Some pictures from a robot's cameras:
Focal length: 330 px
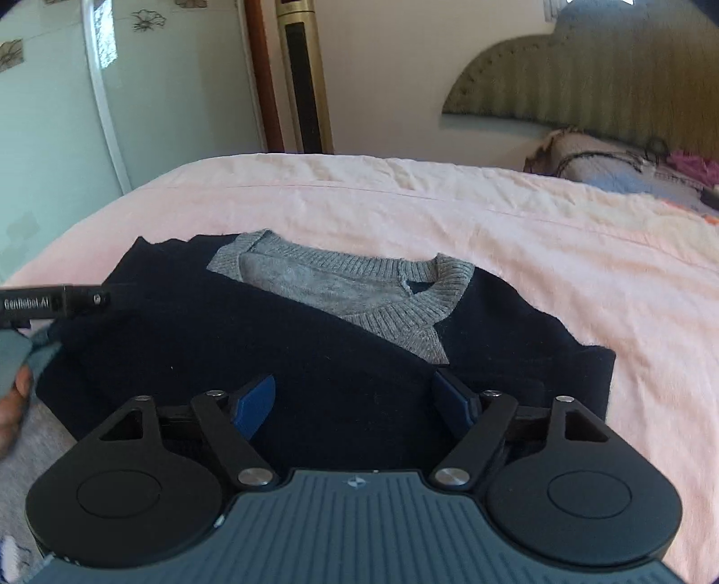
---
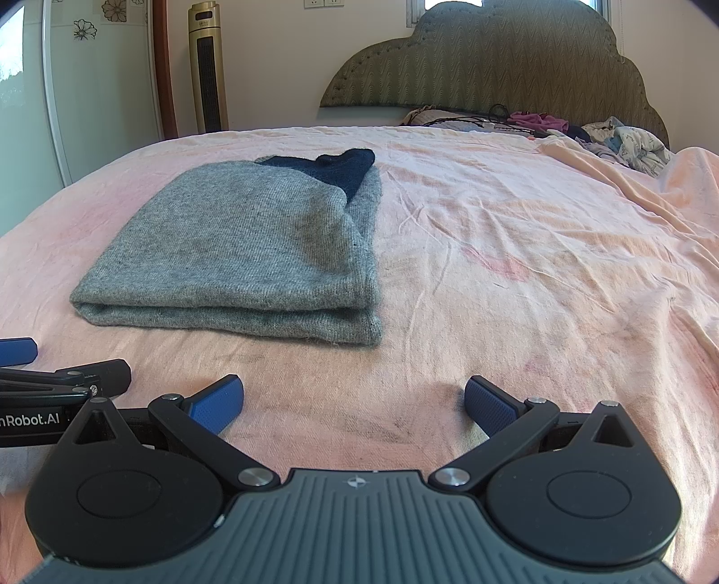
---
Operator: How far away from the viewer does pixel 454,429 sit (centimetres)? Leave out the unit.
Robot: 12.6
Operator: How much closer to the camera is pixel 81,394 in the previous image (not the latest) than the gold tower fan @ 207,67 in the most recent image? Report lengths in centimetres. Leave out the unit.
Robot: 82.2
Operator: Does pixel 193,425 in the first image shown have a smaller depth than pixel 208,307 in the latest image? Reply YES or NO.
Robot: YES
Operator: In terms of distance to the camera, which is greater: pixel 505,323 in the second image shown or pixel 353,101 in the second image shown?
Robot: pixel 353,101 in the second image shown
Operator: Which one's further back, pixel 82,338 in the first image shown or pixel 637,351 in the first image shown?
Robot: pixel 82,338 in the first image shown
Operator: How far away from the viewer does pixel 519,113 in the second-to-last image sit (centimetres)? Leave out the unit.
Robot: 88.9
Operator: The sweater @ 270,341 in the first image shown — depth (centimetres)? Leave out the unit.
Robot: 16.9
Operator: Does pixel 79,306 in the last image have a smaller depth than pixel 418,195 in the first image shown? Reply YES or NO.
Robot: YES
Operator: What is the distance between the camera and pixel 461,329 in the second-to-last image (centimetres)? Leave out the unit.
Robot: 16.9
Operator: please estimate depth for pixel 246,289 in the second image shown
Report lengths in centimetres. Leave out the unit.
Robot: 16.1
